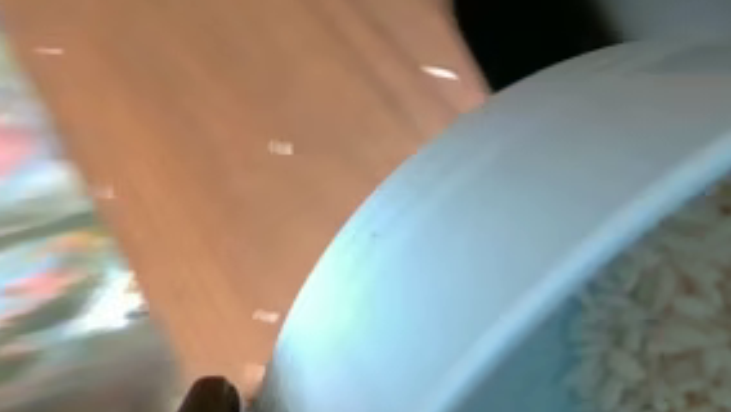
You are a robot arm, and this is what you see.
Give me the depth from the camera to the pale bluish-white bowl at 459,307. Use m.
0.074 meters.
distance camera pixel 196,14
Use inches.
12.7 inches.
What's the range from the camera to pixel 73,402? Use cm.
160.2 centimeters.
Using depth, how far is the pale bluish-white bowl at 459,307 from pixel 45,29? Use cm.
37.6 centimeters.
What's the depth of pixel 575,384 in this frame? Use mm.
128 millimeters.
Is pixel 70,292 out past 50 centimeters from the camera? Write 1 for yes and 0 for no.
1
